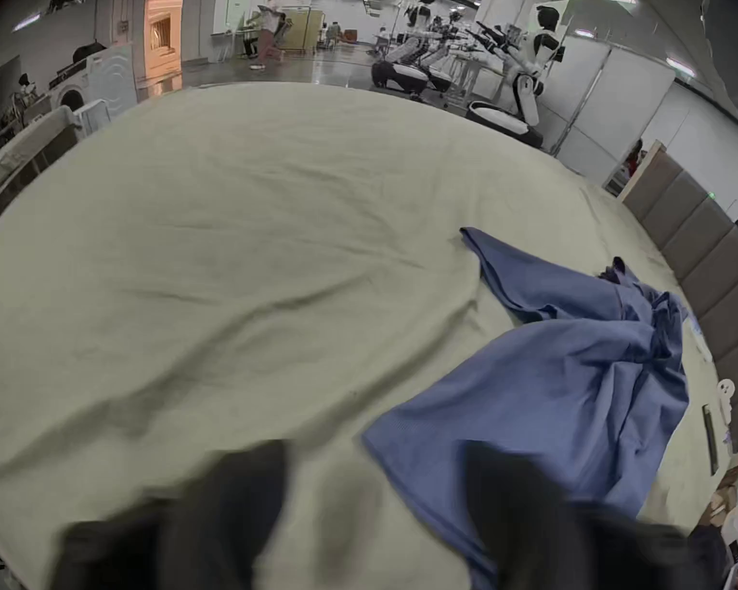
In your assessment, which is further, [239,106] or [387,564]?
[239,106]

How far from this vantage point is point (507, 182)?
0.437 meters

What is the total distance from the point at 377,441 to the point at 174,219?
270mm

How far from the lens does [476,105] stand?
6.710 feet

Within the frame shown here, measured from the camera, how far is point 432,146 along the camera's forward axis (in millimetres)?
454

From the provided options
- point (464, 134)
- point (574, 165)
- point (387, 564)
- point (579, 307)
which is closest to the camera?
point (387, 564)

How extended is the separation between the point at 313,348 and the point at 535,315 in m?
0.201

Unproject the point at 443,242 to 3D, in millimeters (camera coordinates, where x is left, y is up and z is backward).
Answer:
(-74, 54, -266)

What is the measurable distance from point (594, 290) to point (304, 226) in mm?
311

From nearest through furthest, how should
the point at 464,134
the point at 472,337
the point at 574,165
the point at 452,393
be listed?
the point at 452,393 → the point at 472,337 → the point at 464,134 → the point at 574,165

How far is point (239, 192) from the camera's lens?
0.262 metres

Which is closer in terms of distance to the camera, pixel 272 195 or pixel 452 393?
pixel 452 393

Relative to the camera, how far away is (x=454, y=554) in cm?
10.3

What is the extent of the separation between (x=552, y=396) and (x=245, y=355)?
0.748 ft

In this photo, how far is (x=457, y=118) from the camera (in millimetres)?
705

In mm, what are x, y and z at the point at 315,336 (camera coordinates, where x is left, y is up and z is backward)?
(36, -27, -176)

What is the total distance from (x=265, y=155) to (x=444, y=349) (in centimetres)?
32.9

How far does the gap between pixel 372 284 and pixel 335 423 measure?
110 mm

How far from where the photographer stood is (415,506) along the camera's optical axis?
0.120 meters

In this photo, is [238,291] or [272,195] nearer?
[238,291]

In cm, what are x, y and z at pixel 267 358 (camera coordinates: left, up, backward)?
(6.3, -3.9, -16.0)

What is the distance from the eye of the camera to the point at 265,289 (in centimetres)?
19.2

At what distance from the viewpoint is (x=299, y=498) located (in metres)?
0.112
